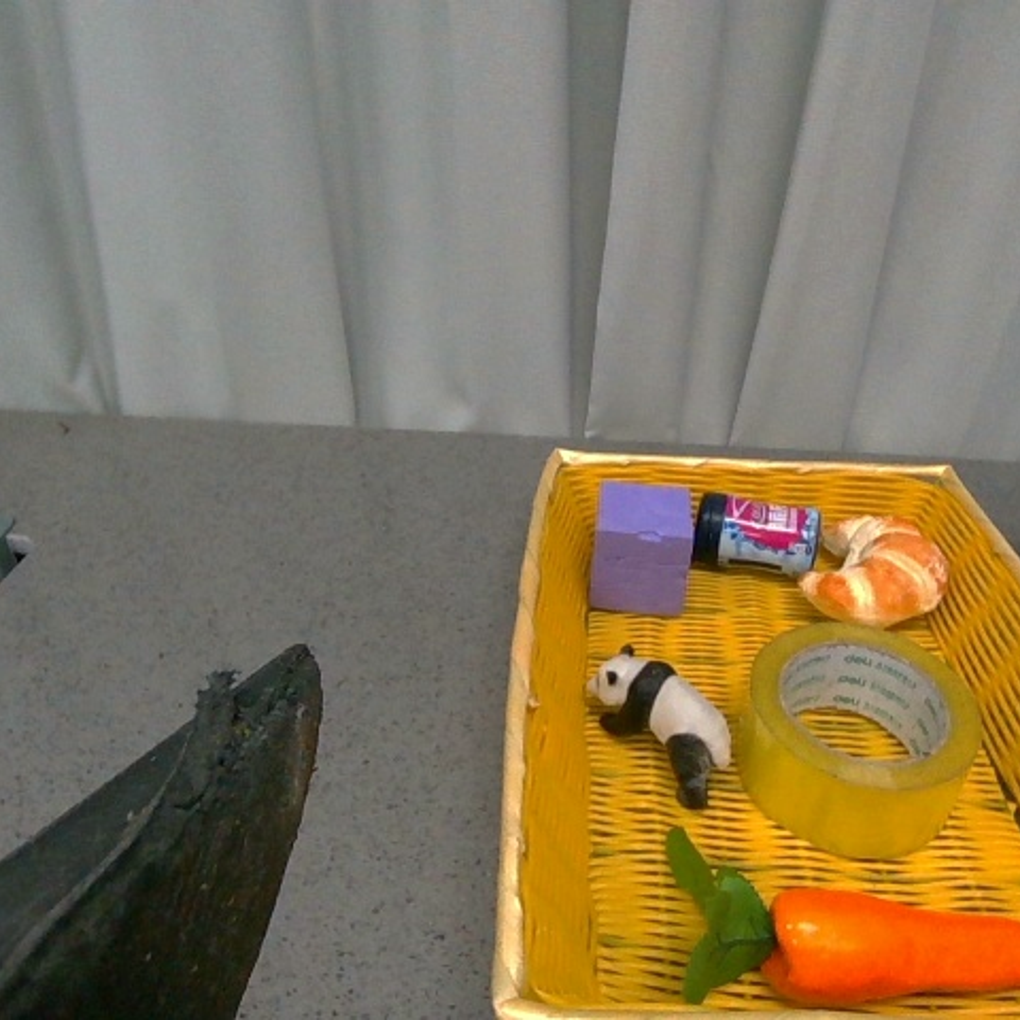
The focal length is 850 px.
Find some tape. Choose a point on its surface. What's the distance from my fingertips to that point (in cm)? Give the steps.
Where the fingertips would meet: at (676, 676), depth ≈ 10.2 cm
Tape: at (876, 808), depth ≈ 37.3 cm
Ahead = object depth - fingertip depth = 37.3 - 10.2 = 27.1 cm
Right of the fingertips ≈ 11.6 cm
Down from the fingertips ≈ 10.8 cm
Straight-line distance = √(ahead² + right² + down²) = √(27.1² + 11.6² + 10.8²) = 31.4 cm
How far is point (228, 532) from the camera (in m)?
0.594
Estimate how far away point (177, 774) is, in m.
0.074
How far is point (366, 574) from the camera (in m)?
0.562
